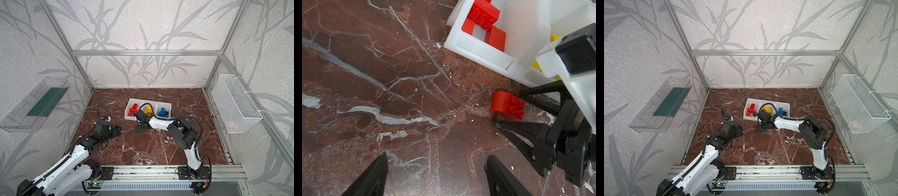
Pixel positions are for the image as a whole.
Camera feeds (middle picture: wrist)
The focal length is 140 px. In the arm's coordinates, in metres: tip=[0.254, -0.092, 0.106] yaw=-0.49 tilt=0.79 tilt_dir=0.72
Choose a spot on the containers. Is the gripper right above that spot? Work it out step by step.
Containers: at (524, 11)
Spot straight below the gripper: (409, 144)
Error right in the picture ≈ 0.169 m
Error up in the picture ≈ 0.190 m
Picture right, in the arm's axes = (cos(yaw), sin(yaw)) = (cos(-0.49), sin(-0.49)) = (0.882, -0.471)
Picture up, in the arm's axes = (-sin(yaw), cos(yaw)) = (0.471, 0.882)
Move = error right × picture right + error up × picture up = 0.169 × (0.882, -0.471) + 0.190 × (0.471, 0.882) = (0.239, 0.088) m
Goal = tip + move = (0.254, -0.092) + (0.239, 0.088) = (0.493, -0.004) m
Length of the move = √(0.239² + 0.088²) = 0.255 m
Lined up (within 0.02 m)? 0.255 ≥ 0.02, so no
